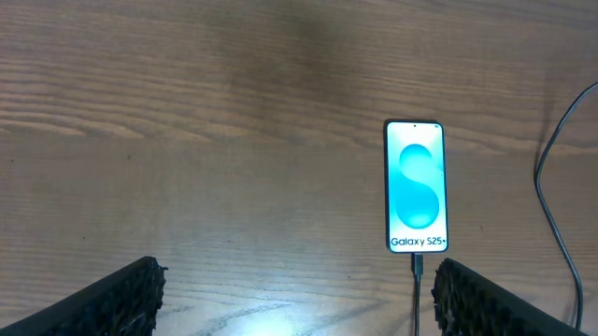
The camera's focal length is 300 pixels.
Question: How far apart, point to point, are point 196,200 and point 306,250? In cm, please. Round it. Just the number.
Answer: 13

Question: Can you tell how far point 306,250 is from the camera? In cm, please. Round it. Just the number.
Answer: 35

Question: Tell me how far into the scene point 243,214 sits, measured from the camera. In cm, please. Round it. Just the number.
Answer: 34

Question: Based on this photo, what's the distance between point 84,84 and point 219,13? In cm, please. Round it. Just the number.
Answer: 17

Question: Depth difference? point 540,37 vs. point 32,274. In cm, please. Round it. Just the number.
Answer: 12

